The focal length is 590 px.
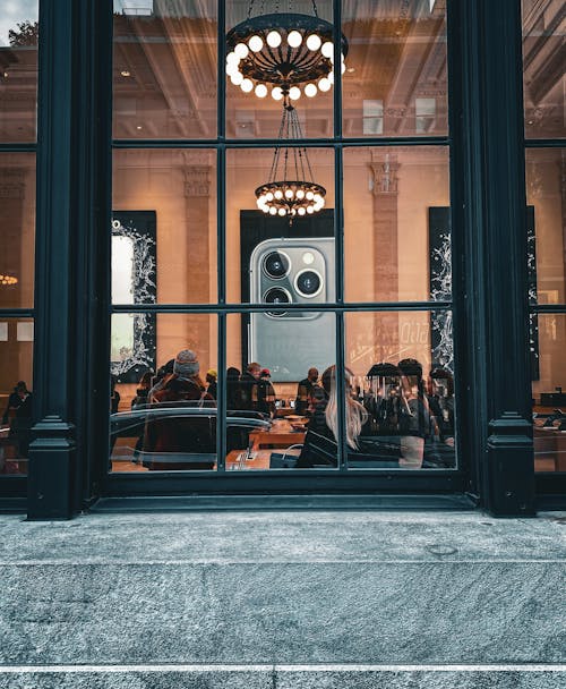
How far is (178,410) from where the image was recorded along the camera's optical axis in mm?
4500

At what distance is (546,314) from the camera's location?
4027mm

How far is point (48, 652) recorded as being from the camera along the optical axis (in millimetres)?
2541

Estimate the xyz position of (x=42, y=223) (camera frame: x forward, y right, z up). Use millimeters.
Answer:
(3799, -1559, 782)

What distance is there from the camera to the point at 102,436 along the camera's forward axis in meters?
3.98

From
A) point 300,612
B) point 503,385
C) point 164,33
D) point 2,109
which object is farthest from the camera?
point 164,33

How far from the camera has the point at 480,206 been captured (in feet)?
12.5

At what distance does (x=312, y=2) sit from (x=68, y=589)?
449 centimetres

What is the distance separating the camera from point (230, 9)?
452 cm

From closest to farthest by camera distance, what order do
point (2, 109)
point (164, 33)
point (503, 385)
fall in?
point (503, 385) < point (2, 109) < point (164, 33)

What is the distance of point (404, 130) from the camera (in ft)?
15.3

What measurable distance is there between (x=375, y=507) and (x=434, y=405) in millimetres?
1097

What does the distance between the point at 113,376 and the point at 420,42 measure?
12.5 ft

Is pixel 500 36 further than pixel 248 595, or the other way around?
pixel 500 36

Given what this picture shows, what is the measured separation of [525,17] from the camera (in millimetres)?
4102

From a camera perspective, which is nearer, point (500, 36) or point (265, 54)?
point (500, 36)

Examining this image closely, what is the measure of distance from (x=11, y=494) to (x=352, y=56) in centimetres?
426

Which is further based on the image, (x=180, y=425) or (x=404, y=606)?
(x=180, y=425)

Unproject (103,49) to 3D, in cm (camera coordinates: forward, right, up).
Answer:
(415, -127, 209)

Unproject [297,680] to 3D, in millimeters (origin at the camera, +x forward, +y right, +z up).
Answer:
(2428, 59, -1391)

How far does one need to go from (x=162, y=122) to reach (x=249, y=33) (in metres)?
1.04

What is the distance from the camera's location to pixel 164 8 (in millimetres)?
5031

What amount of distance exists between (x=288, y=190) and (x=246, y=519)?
12.3ft
